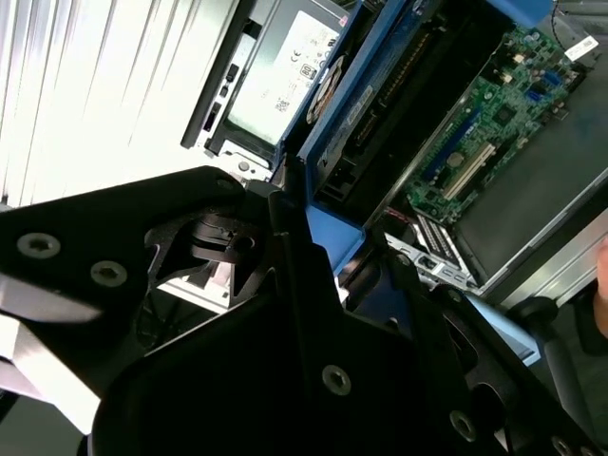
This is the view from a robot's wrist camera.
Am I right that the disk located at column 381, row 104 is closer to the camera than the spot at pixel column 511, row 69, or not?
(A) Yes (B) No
A

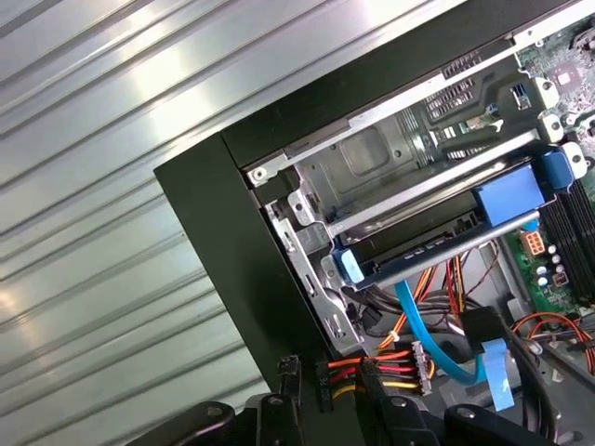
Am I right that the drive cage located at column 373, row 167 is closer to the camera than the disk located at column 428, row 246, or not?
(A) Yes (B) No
B

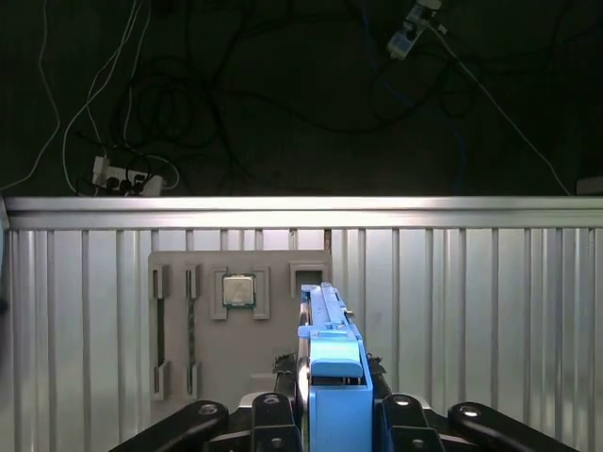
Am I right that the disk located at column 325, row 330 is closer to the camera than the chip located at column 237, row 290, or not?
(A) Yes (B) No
A

